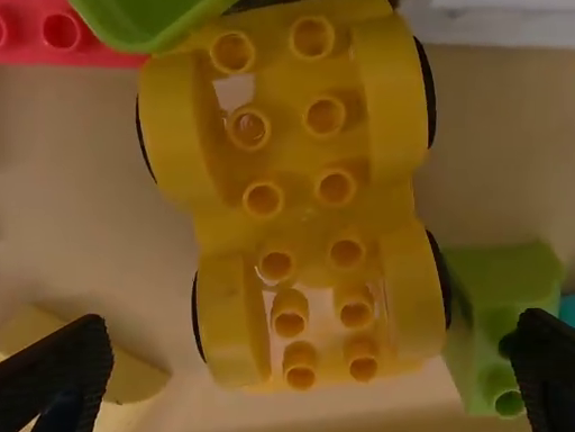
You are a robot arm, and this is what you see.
What move in the plane perpendicular to the gripper's axis makes the tool tip face the yellow chassis head-on? Answer: left 0.0in and up 1.0in
How far is the yellow chassis from where the picture was taken? Answer: 3.8in
